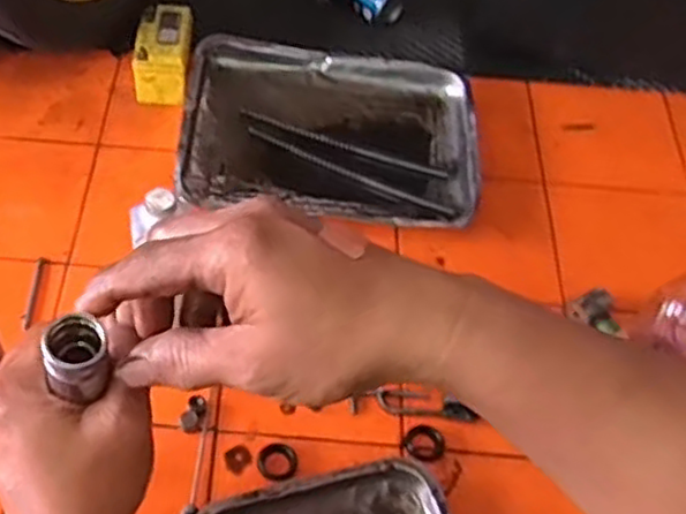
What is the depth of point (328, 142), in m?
1.04
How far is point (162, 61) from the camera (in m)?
1.07
